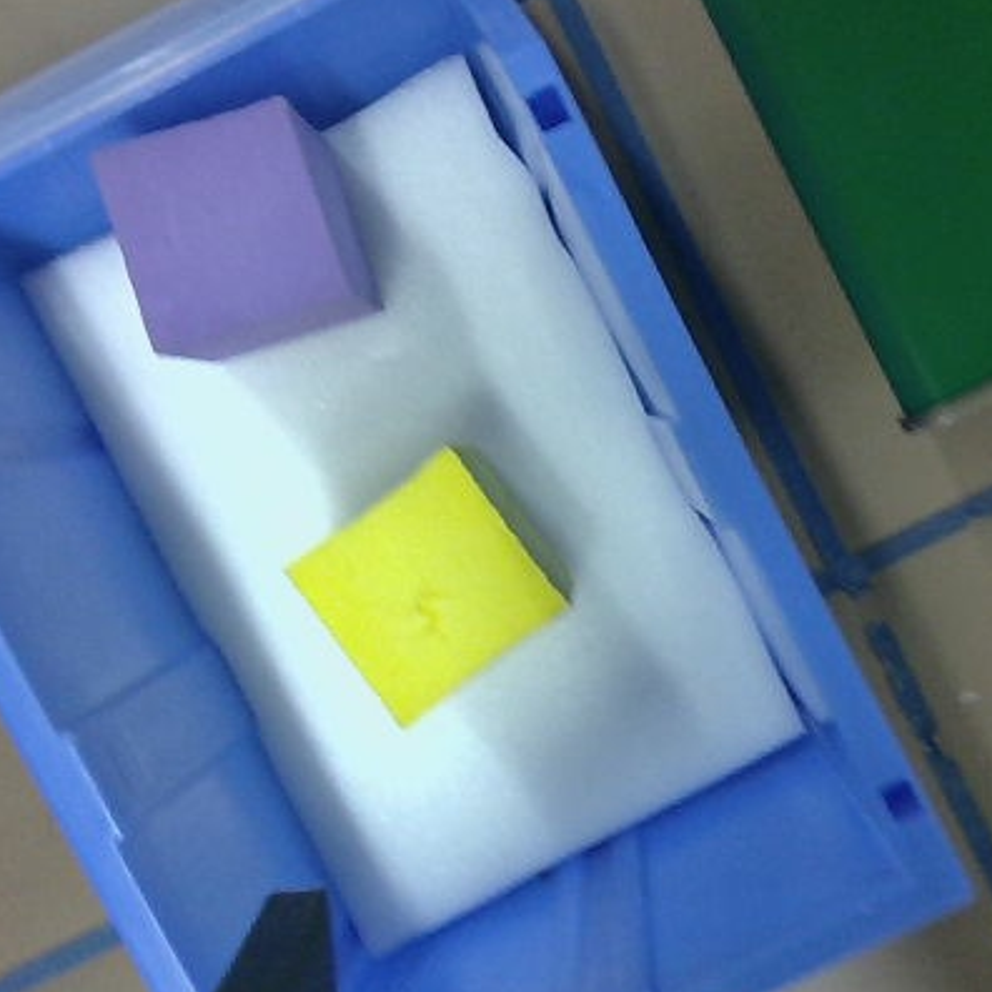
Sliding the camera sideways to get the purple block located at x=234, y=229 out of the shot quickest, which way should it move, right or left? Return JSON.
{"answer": "right"}
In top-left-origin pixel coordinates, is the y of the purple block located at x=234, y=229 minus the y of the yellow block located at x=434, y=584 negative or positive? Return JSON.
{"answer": "negative"}
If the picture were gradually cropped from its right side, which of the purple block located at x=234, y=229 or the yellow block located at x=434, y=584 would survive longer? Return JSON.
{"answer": "the purple block"}
